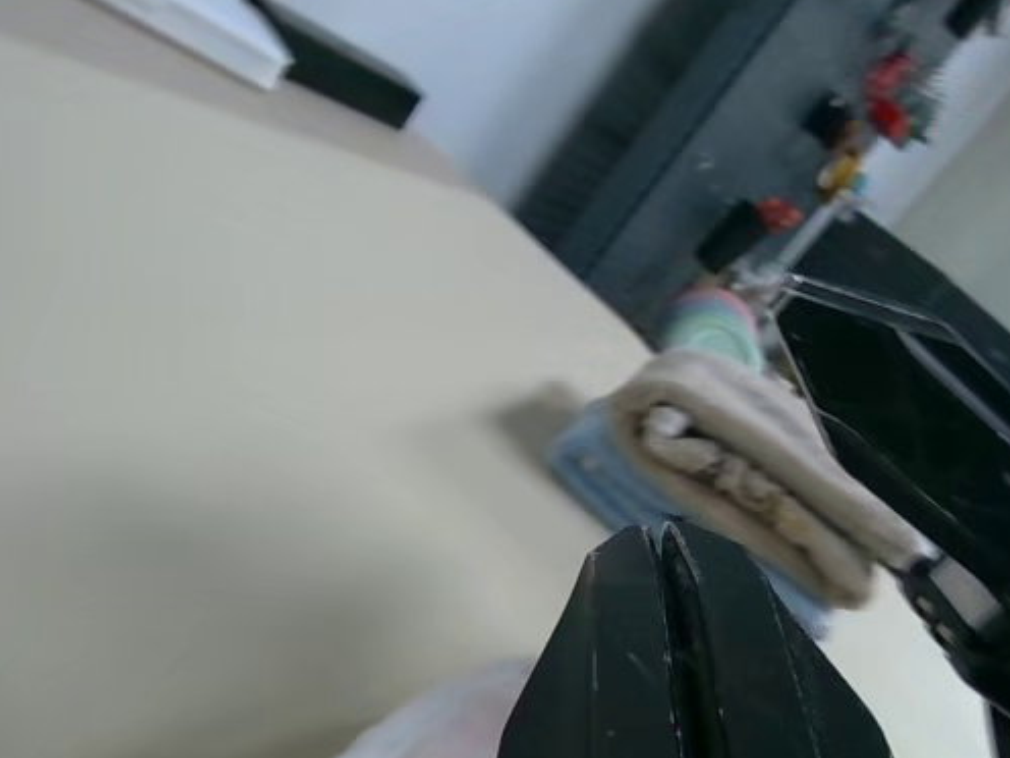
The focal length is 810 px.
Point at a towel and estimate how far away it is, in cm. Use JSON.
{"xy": [727, 443], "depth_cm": 36.8}
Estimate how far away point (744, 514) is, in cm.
37.2
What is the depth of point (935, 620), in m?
0.166
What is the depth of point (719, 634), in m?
0.070
